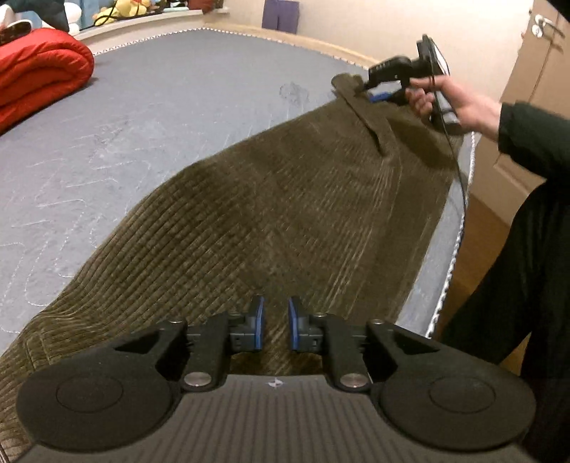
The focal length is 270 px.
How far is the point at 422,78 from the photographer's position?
1.106ft

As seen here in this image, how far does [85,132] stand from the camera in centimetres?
36.3

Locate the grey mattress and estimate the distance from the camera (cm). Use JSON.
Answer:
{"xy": [160, 107], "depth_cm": 42.7}

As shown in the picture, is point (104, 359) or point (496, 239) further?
point (496, 239)

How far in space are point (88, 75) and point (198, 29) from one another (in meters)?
0.973

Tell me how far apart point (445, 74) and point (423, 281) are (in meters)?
0.340

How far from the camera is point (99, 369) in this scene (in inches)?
2.24

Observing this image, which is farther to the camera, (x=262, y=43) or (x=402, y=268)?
(x=262, y=43)

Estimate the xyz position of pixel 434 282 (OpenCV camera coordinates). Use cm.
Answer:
(17.0, 4.6, 24.7)

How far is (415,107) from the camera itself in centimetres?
35.5

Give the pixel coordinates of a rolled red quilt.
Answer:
(39, 71)

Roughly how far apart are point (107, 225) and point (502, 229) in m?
1.826

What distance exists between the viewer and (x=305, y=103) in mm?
480

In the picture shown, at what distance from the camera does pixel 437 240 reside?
0.941ft

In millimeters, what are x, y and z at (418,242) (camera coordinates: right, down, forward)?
(164, 2, 275)

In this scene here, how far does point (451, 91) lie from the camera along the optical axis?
289 millimetres

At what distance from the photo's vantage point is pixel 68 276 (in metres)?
0.196

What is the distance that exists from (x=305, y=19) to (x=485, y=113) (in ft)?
4.648

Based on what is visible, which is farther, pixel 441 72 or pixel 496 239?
pixel 496 239
